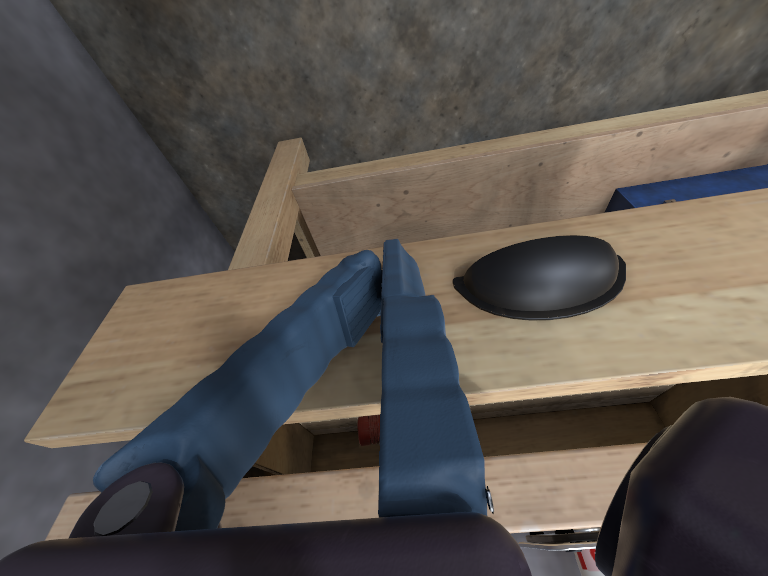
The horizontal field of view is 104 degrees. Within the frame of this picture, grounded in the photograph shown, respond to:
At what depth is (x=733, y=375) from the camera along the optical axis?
149 millimetres

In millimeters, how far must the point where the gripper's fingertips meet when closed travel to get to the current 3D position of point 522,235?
102

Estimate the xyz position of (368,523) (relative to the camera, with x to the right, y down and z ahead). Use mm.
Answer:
(-3, 40, 51)

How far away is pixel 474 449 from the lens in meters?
0.06

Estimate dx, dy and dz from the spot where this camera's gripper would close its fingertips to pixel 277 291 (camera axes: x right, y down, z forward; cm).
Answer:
(-7.9, 1.6, 2.3)

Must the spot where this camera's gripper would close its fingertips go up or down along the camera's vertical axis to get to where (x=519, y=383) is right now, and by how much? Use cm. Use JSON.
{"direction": "down", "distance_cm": 6.1}

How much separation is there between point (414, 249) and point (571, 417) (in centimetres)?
48.9

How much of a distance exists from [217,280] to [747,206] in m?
0.38

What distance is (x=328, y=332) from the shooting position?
0.460 ft

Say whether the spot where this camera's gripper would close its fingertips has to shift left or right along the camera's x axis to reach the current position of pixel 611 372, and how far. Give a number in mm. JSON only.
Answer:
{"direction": "right", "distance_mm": 109}

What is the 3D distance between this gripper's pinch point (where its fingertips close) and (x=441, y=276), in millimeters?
38

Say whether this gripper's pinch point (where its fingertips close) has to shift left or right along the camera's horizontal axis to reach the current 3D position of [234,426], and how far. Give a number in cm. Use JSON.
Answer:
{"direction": "left", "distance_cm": 5.0}

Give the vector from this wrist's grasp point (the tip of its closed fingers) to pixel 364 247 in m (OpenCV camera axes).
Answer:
(-0.057, -0.100, 0.652)

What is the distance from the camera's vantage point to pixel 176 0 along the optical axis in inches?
24.59

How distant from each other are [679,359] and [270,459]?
1.435 ft

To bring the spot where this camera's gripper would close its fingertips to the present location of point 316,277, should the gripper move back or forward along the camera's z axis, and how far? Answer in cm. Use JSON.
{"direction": "forward", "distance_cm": 2.6}

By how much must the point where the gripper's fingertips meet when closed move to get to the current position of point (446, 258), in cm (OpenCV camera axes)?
(4.2, -0.7, 1.8)

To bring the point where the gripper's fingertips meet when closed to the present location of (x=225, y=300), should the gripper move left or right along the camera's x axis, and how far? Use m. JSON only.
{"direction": "left", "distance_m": 0.117}

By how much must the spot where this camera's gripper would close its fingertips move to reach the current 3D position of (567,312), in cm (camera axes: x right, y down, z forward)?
(10.1, 2.8, -2.6)

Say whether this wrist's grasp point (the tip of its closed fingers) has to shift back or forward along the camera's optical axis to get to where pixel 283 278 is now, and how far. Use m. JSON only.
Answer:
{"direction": "forward", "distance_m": 0.031}
